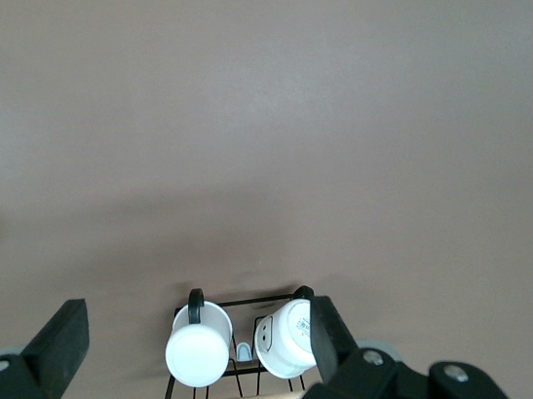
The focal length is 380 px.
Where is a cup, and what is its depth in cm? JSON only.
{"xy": [197, 347], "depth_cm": 50.2}
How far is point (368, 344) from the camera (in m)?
0.653
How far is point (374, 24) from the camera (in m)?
0.607
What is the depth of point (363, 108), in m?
0.619
